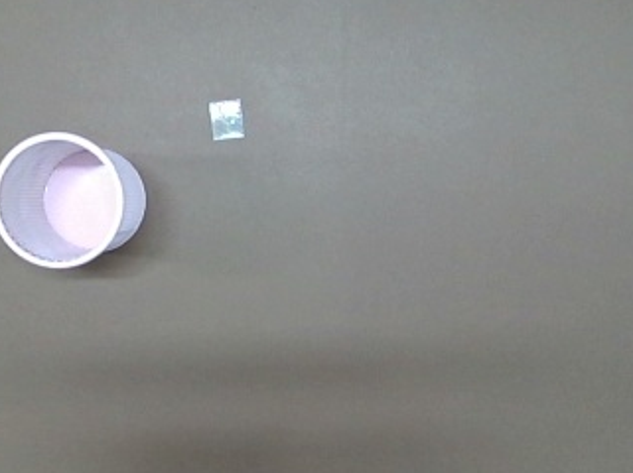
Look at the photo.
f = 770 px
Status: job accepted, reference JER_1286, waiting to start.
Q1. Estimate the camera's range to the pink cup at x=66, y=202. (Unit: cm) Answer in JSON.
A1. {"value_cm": 58.1}

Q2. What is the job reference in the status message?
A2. The job reference is JER_1286.

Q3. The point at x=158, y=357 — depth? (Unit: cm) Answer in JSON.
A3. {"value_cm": 59.7}

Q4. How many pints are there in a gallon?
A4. Eight pints

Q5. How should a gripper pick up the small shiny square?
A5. Pinch it gently by its edges, since it looks thin and flat.

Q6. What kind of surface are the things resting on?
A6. A plain grey surface

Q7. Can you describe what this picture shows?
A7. A pale purple cup-like container with a white rim sits at the left of a plain grey surface, with a small shiny silvery square near it.

